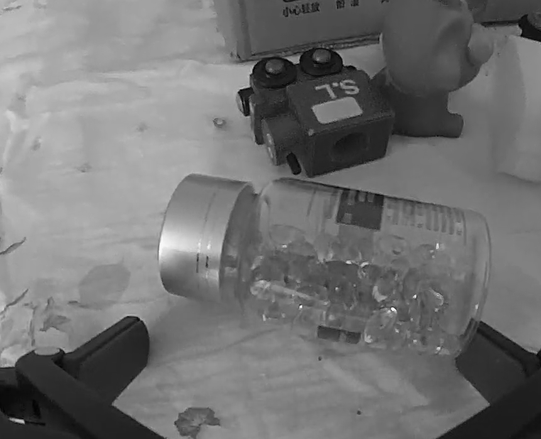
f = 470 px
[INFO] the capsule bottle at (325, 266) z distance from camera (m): 0.123
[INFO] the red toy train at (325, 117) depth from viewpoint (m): 0.171
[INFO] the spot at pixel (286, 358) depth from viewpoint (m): 0.146
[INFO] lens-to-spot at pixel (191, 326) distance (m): 0.154
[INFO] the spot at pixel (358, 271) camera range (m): 0.121
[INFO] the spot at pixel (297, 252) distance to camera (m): 0.124
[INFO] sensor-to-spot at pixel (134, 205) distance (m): 0.184
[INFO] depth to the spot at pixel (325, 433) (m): 0.131
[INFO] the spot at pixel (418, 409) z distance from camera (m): 0.133
